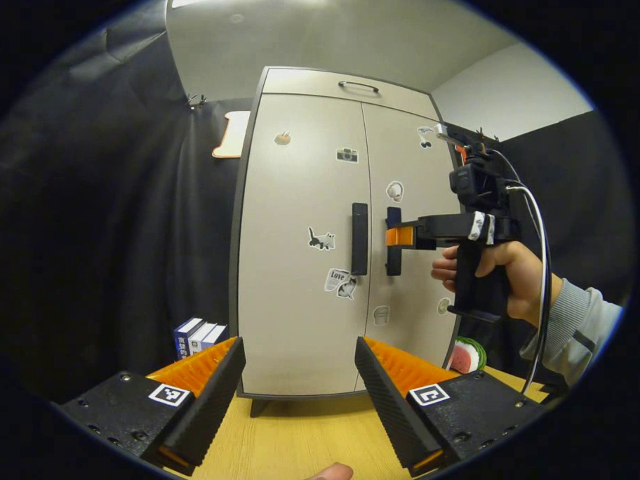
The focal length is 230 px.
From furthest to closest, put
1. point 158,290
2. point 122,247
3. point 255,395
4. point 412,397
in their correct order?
point 158,290 > point 122,247 > point 255,395 > point 412,397

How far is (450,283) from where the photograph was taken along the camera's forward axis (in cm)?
28.4

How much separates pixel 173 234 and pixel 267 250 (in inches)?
23.52

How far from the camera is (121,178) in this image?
0.414 meters

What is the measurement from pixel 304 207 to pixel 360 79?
0.480 meters

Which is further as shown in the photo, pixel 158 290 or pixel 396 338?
pixel 158 290

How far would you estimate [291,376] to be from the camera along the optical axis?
38.8 cm

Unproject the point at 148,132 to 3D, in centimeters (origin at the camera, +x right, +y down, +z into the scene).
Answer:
(-54.9, -40.8, 49.0)

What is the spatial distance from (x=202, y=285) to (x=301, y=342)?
0.569 m

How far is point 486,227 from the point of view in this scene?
18.5 cm

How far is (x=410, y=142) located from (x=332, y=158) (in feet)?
0.719

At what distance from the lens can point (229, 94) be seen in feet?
2.877

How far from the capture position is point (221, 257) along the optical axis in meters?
0.799

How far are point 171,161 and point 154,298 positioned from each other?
0.623 metres

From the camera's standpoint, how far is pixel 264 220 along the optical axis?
0.393 m

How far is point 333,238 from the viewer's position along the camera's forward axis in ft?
1.356

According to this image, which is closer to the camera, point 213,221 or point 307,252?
point 307,252

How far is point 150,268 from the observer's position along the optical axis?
0.613 meters

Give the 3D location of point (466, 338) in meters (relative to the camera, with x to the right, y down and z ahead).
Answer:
(0.588, 0.432, 0.665)

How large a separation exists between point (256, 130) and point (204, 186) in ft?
1.701

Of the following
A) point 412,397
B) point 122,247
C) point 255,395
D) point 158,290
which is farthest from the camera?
point 158,290

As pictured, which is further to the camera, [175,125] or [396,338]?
[175,125]

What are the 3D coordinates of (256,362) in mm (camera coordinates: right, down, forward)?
(-122, 280, 376)
